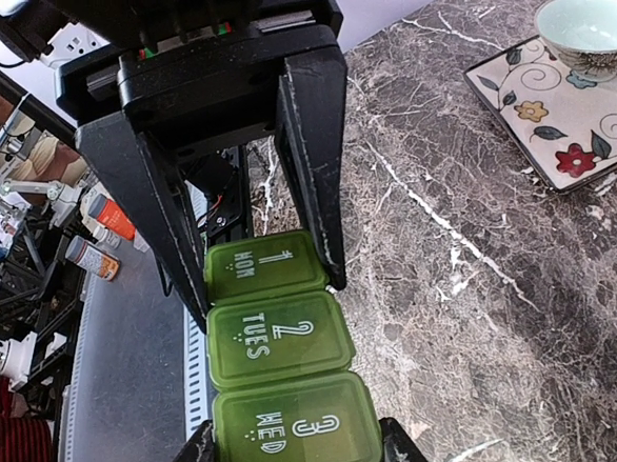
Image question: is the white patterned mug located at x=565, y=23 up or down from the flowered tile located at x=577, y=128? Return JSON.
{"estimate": "up"}

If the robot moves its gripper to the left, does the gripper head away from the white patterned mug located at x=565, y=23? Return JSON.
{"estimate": true}

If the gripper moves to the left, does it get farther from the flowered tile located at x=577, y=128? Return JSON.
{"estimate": true}

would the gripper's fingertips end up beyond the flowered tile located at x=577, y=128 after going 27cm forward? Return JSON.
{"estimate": true}

